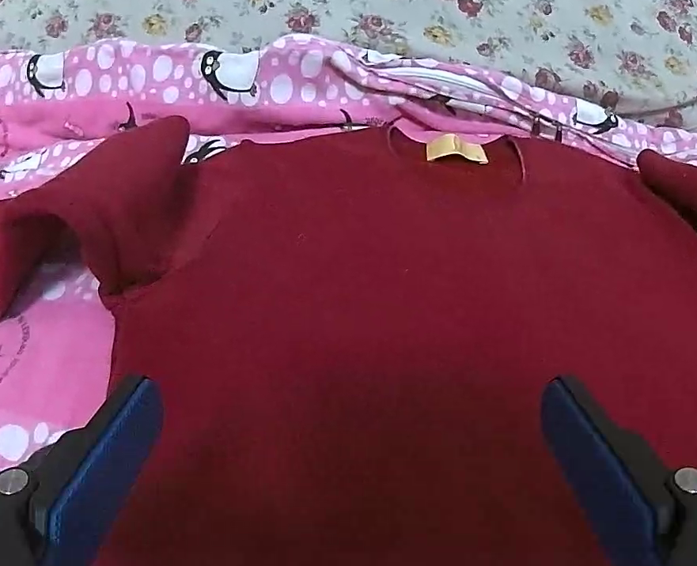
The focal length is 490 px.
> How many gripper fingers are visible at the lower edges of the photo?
Two gripper fingers are visible.
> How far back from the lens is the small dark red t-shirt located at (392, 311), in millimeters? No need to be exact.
About 218 mm
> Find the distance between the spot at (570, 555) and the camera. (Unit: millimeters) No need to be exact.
About 134 mm
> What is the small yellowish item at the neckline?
It is a label sewn inside the collar of the garment.
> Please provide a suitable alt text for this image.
A dark red garment is spread over pink penguin-patterned fabric, with a floral cloth behind it and a gripper in the foreground.
